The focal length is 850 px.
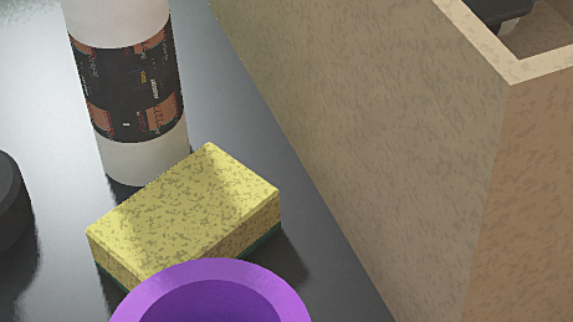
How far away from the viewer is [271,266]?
0.512 meters

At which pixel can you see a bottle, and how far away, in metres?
(117, 16), 0.462 metres

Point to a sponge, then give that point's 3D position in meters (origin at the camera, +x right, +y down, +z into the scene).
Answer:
(185, 219), at (-0.058, 0.034, 0.494)

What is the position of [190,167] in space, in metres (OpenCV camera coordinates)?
(-0.059, 0.004, 0.523)

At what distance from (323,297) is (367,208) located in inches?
2.48

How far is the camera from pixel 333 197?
52.5cm

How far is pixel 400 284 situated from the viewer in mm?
456

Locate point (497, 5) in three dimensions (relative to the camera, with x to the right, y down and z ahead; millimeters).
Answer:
(144, -106, 576)

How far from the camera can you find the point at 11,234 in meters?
0.520

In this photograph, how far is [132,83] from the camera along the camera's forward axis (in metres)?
0.497

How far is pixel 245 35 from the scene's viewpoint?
61.0 centimetres

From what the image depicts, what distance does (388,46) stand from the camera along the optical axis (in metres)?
0.377

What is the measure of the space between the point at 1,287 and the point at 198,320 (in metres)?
0.125

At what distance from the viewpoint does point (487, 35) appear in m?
0.309
